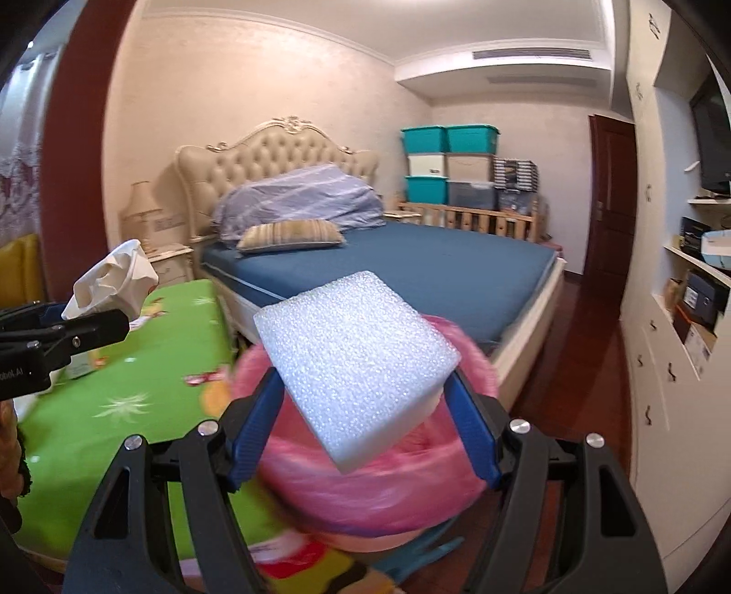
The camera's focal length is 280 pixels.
does the white foam block near (357, 361) sit closer to the lens than the blue bed near (411, 270) does
yes
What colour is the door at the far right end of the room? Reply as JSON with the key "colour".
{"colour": "dark brown"}
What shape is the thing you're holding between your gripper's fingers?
It is a rectangular block with flat faces.
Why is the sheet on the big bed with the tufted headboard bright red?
It's blue, not red.
How far is the blue bed near (411, 270) from the pink-lined trash bin near (366, 494)? Tell me briefly.
Roughly 95.2 cm in a straight line.
